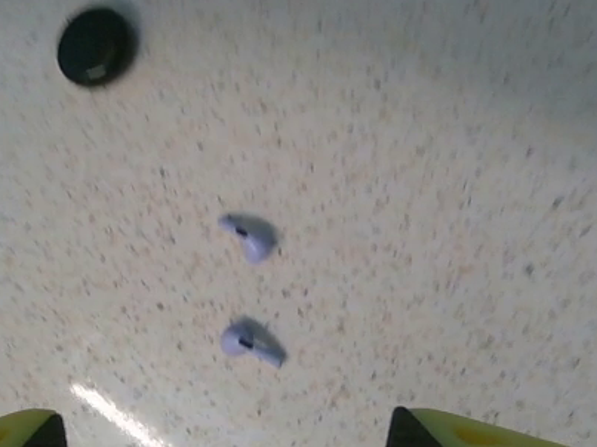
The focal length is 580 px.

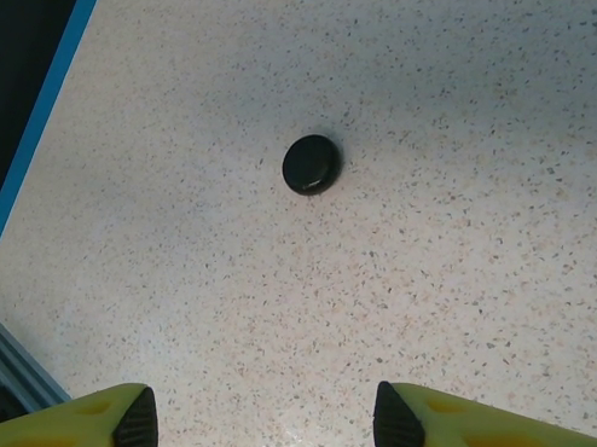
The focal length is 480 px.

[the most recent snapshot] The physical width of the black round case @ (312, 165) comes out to 1.9 in.
